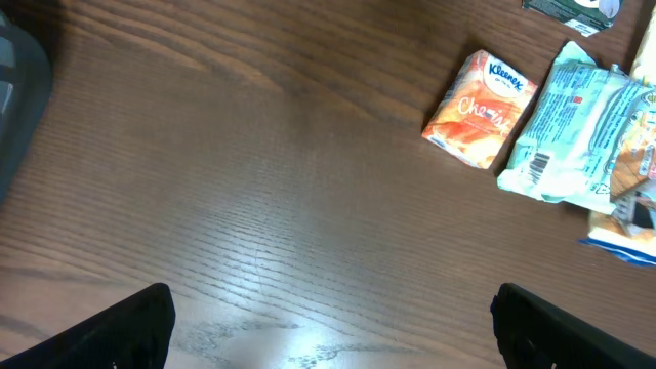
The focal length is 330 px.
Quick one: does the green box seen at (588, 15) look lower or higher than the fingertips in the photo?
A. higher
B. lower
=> A.
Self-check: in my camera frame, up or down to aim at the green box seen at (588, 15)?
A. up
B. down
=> A.
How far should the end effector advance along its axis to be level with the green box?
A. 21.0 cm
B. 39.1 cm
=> A.
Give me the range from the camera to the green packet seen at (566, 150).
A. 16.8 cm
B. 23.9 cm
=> B.
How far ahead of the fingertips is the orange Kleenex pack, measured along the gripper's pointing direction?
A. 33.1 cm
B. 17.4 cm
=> B.
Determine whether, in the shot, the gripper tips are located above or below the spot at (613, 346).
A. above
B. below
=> A.
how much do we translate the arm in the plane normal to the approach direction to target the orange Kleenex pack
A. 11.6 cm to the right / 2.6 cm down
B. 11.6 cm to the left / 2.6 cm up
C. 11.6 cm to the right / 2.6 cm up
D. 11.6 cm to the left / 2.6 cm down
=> C.
